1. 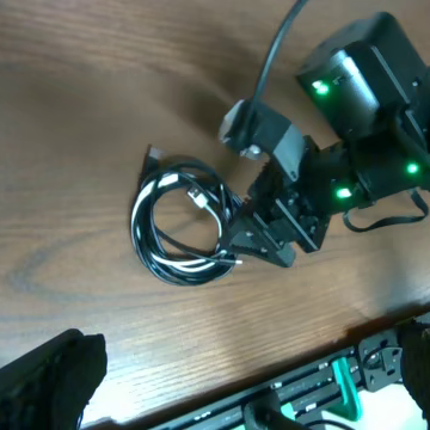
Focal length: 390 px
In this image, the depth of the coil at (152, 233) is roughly 42.4 centimetres.
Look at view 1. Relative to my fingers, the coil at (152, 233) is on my left.
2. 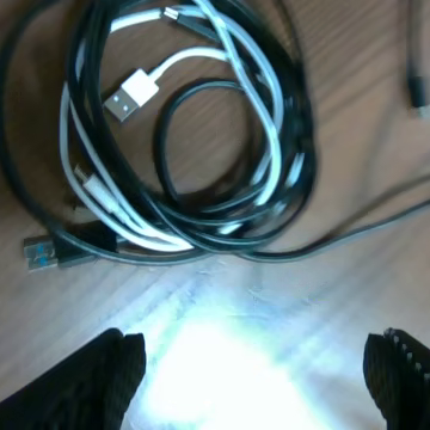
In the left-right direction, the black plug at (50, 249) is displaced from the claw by 9.9 centimetres to the left.
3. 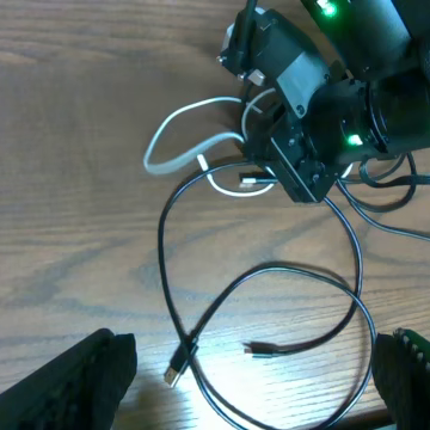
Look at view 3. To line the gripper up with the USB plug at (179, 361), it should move 6.8 centimetres to the left and 19.7 centimetres down.
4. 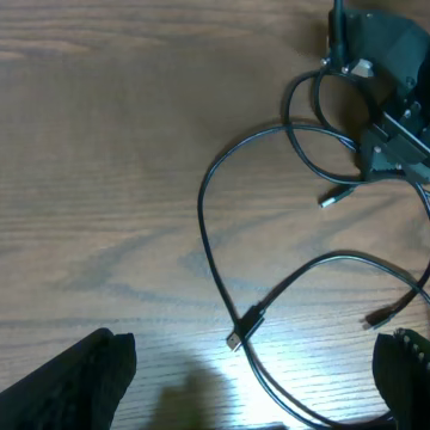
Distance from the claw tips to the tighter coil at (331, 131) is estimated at 31.4 centimetres.
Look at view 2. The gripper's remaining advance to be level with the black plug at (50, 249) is 9.1 centimetres.
